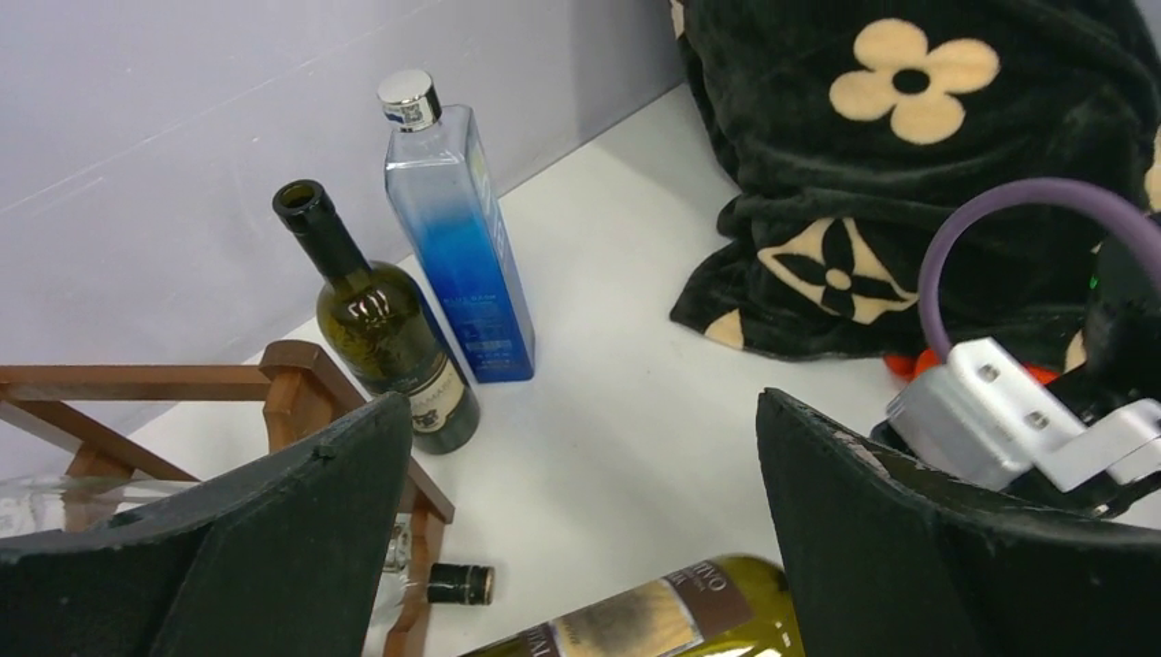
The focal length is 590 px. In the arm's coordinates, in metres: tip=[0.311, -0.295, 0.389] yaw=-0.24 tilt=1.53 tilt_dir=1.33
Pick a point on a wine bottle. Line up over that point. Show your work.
Wine bottle: at (715, 609)
Where the gripper would land: (630, 650)
Offset right in the picture ≈ 0.044 m
Offset up in the picture ≈ -0.017 m (as if seen from straight overhead; perspective puts the point's pixel above the landing spot)
Picture right, in the arm's axes = (cos(yaw), sin(yaw)) = (cos(-0.24), sin(-0.24)) = (0.971, -0.238)
Picture up, in the arm's axes = (-sin(yaw), cos(yaw)) = (0.238, 0.971)
Move = offset right * picture right + offset up * picture up = 0.044 * (0.971, -0.238) + (-0.017) * (0.238, 0.971) = (0.039, -0.027) m
New position = tip + move = (0.311, -0.295) + (0.039, -0.027) = (0.350, -0.322) m
Distance to move = sqrt(0.039^2 + (-0.027)^2) = 0.047 m
Lined up before moving (within 0.02 m)? 0.047 >= 0.02, so no
